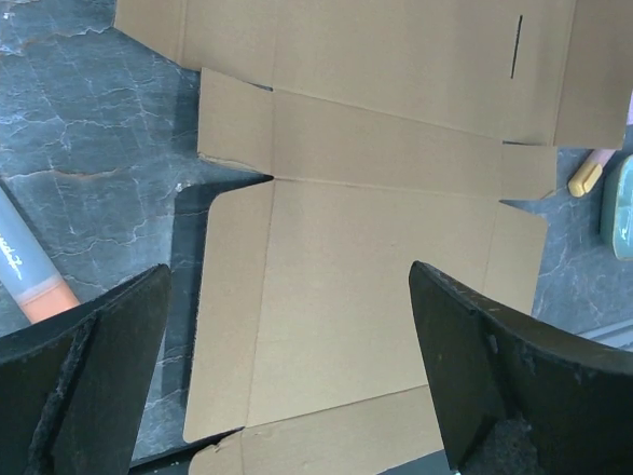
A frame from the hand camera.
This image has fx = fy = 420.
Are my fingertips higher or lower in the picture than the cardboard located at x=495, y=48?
lower

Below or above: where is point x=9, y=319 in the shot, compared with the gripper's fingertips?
below

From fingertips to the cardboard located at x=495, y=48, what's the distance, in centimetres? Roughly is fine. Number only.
35

